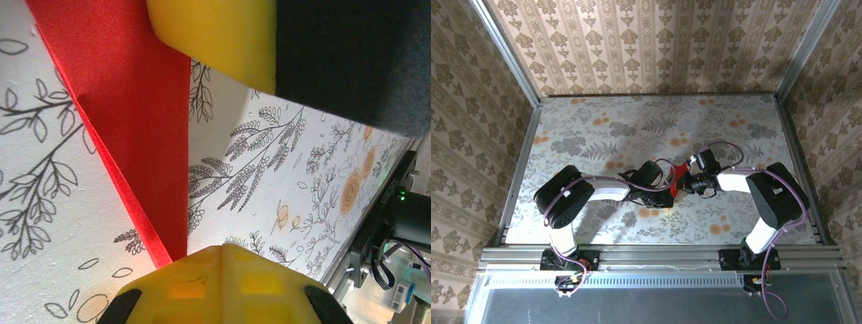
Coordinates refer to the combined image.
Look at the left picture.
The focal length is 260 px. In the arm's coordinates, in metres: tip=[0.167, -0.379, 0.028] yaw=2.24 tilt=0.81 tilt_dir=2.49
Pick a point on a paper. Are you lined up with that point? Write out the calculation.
Paper: pixel (135, 115)
Where the gripper would land if lowered straight down: (199, 244)
Gap right in the image: about -0.022 m
Gap up in the image: about 0.052 m
Image right, in the arm's axes = (cos(yaw), sin(yaw)) = (cos(2.24), sin(2.24)) = (-0.620, 0.784)
Image up, in the arm's axes = (-sin(yaw), cos(yaw)) = (-0.784, -0.620)
Move = gap right * image right + gap up * image up = -0.022 * (-0.620, 0.784) + 0.052 * (-0.784, -0.620) = (-0.027, -0.049) m
Target = tip + move = (0.167, -0.379) + (-0.027, -0.049) = (0.140, -0.428) m
Distance to move = sqrt((-0.027)^2 + (-0.049)^2) = 0.056 m
Lined up (within 0.02 m)? 0.056 >= 0.02, so no
